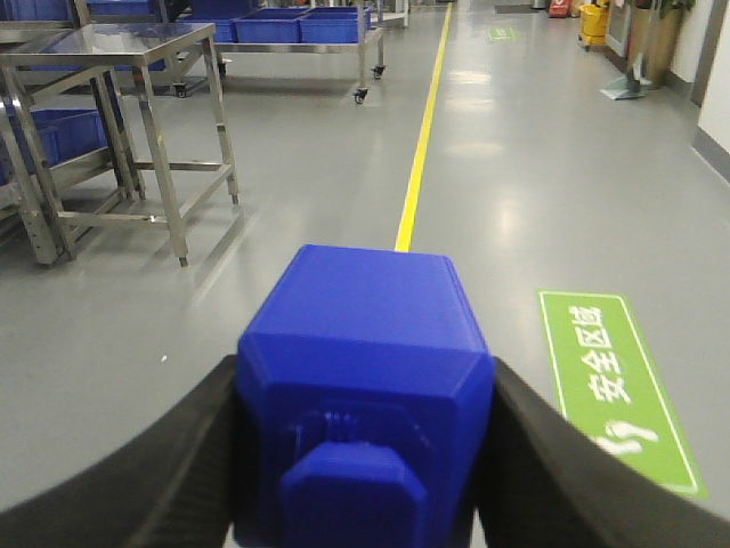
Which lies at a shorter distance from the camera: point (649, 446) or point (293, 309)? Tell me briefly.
Point (649, 446) and point (293, 309) differ in depth, and the closer of them is point (293, 309).
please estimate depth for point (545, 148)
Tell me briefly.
The estimated depth of point (545, 148) from the camera is 3.11 m.
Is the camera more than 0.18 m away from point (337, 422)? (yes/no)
no
